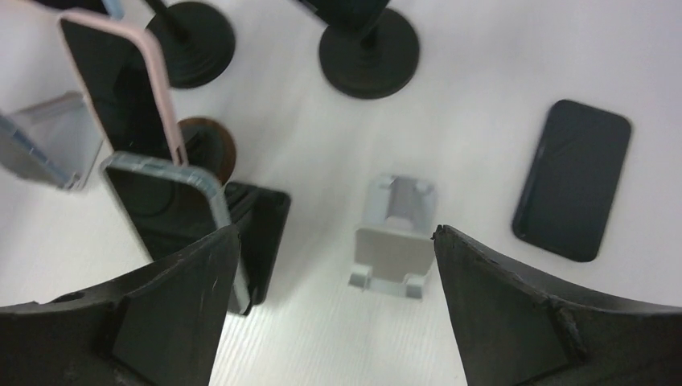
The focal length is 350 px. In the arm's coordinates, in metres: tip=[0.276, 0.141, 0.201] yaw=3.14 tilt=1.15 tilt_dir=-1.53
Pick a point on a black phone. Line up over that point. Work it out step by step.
Black phone: at (574, 176)
Spot straight below the gripper: (353, 259)
Gap right in the picture ≈ 0.207 m
Gap up in the picture ≈ 0.078 m
Picture right, in the arm's axes = (cos(yaw), sin(yaw)) = (cos(3.14), sin(3.14)) = (-1.000, 0.002)
Picture up, in the arm's axes = (-sin(yaw), cos(yaw)) = (-0.002, -1.000)
Move = gap right × picture right + gap up × picture up = 0.207 × (-1.000, 0.002) + 0.078 × (-0.002, -1.000) = (-0.207, -0.078) m
Goal = tip + move = (0.276, 0.141) + (-0.207, -0.078) = (0.069, 0.063) m
Distance to move = √((-0.207)² + (-0.078)²) = 0.221 m
Lined up before the move (within 0.02 m)? 0.221 ≥ 0.02, so no
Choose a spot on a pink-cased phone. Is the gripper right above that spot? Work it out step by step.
Pink-cased phone: at (79, 16)
Spot straight below the gripper: (353, 259)
Gap right in the picture ≈ -0.168 m
Gap up in the picture ≈ 0.146 m
Picture right, in the arm's axes = (cos(yaw), sin(yaw)) = (cos(3.14), sin(3.14)) = (-1.000, 0.002)
Picture up, in the arm's axes = (-sin(yaw), cos(yaw)) = (-0.002, -1.000)
Move = gap right × picture right + gap up × picture up = -0.168 × (-1.000, 0.002) + 0.146 × (-0.002, -1.000) = (0.168, -0.146) m
Goal = tip + move = (0.276, 0.141) + (0.168, -0.146) = (0.444, -0.005) m
Distance to move = √(0.168² + (-0.146)²) = 0.223 m
Lined up (within 0.02 m)? 0.223 ≥ 0.02, so no
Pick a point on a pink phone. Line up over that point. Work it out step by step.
Pink phone: at (114, 50)
Spot straight below the gripper: (353, 259)
Gap right in the picture ≈ -0.149 m
Gap up in the picture ≈ 0.128 m
Picture right, in the arm's axes = (cos(yaw), sin(yaw)) = (cos(3.14), sin(3.14)) = (-1.000, 0.002)
Picture up, in the arm's axes = (-sin(yaw), cos(yaw)) = (-0.002, -1.000)
Move = gap right × picture right + gap up × picture up = -0.149 × (-1.000, 0.002) + 0.128 × (-0.002, -1.000) = (0.149, -0.128) m
Goal = tip + move = (0.276, 0.141) + (0.149, -0.128) = (0.425, 0.013) m
Distance to move = √(0.149² + (-0.128)²) = 0.196 m
Lined up before the move (within 0.02 m)? 0.196 ≥ 0.02, so no
